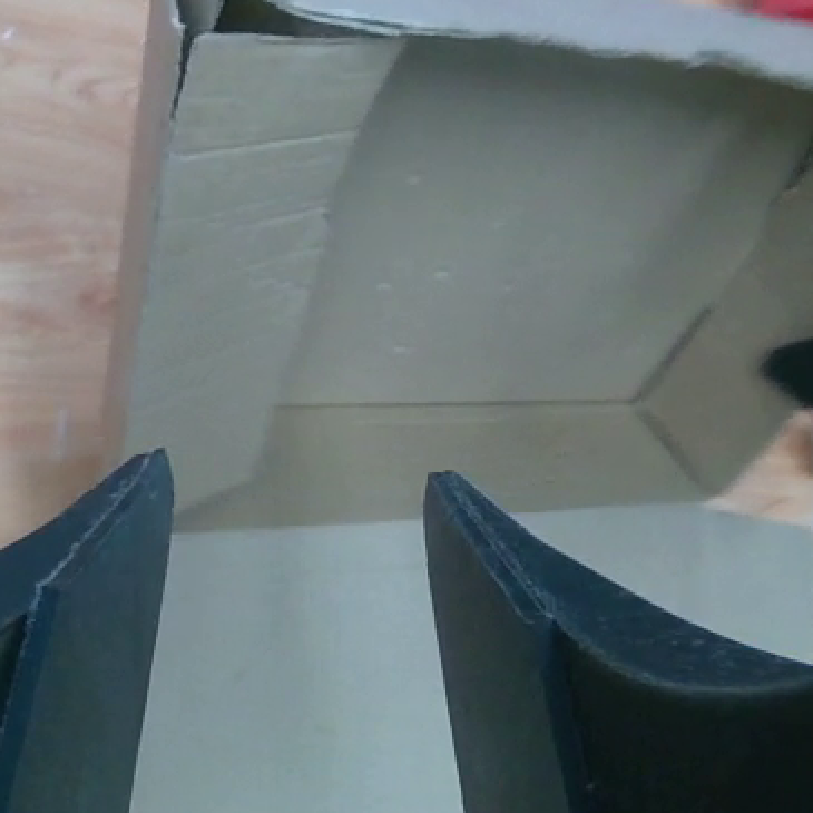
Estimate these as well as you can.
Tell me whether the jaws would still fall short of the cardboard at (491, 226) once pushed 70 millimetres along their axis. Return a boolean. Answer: true
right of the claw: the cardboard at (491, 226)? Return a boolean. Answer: true
